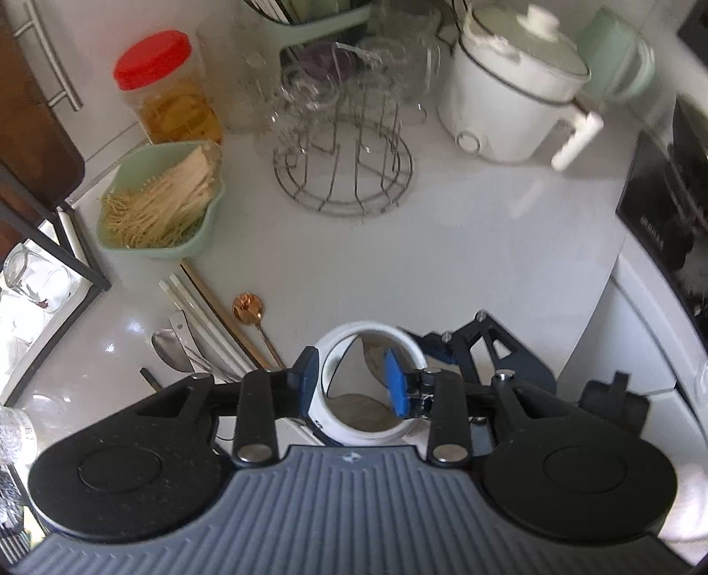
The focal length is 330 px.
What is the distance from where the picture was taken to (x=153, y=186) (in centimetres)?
28.7

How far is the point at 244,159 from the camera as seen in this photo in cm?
39.0

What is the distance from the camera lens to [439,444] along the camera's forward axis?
64 mm

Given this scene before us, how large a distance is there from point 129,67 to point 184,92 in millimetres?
77

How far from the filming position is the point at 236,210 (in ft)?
1.197

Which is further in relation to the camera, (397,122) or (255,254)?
(397,122)

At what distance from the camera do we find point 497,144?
39.3 centimetres

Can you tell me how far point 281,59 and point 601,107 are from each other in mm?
667

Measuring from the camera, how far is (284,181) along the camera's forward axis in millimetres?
383

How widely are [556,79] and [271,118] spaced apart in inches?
12.66

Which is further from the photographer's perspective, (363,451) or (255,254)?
(255,254)

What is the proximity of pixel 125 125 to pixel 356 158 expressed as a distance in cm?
33.1

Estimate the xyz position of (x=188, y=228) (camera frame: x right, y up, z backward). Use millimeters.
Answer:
(-166, 51, -304)

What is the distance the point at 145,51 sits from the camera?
23.9 centimetres

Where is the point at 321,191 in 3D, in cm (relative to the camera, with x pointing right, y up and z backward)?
(-3.7, 10.3, -38.1)

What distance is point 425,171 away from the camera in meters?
0.408

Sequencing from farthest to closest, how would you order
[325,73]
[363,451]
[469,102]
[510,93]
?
[469,102], [510,93], [325,73], [363,451]

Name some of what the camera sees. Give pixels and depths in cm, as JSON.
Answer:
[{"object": "speckled counter", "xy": [443, 248], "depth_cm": 37.0}, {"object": "steel spoon", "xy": [171, 350], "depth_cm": 30.1}, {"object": "copper-toned spoon", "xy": [248, 308], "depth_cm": 31.3}]
